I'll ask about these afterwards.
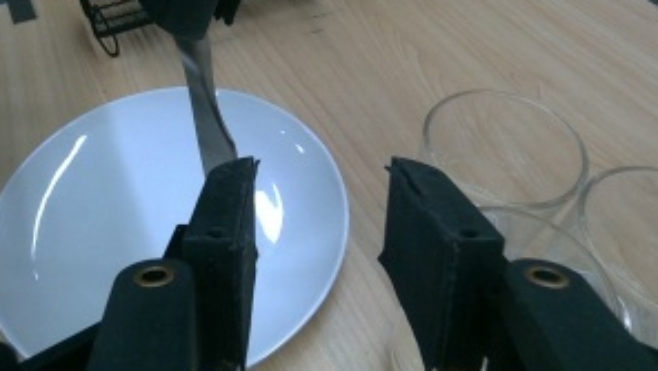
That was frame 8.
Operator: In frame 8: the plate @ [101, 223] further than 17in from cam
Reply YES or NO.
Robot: NO
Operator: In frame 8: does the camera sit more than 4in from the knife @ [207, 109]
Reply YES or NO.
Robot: YES
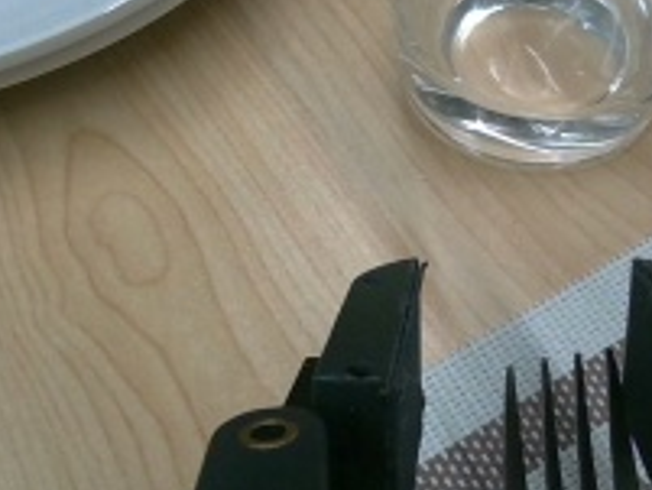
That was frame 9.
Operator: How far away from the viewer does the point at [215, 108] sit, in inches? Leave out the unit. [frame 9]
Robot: 6.7
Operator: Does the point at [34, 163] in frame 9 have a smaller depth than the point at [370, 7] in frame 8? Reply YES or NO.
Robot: YES
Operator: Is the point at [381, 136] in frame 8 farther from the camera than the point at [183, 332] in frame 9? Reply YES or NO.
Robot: YES
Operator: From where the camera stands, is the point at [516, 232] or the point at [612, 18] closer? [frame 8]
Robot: point at [516, 232]
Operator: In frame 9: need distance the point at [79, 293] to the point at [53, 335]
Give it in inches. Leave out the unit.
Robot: 0.4
